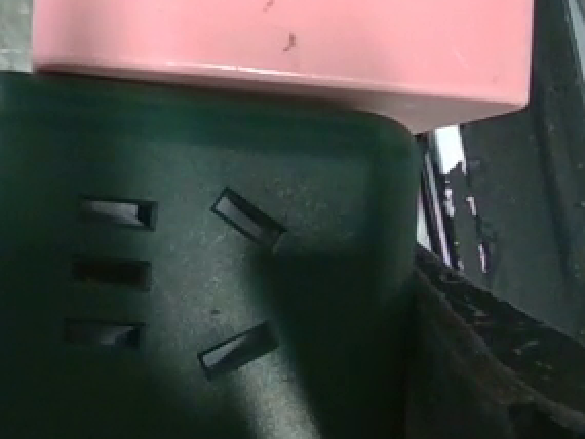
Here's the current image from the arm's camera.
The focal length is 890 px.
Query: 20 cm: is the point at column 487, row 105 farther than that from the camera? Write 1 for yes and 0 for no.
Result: 0
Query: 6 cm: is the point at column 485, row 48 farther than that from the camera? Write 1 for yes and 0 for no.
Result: 1
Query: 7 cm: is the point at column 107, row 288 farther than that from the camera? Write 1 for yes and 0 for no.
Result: 1
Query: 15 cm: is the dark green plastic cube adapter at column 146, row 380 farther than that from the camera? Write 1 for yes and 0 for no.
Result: 0
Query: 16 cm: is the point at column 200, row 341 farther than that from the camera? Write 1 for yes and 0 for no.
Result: 0
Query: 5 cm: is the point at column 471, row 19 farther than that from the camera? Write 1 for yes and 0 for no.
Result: 1
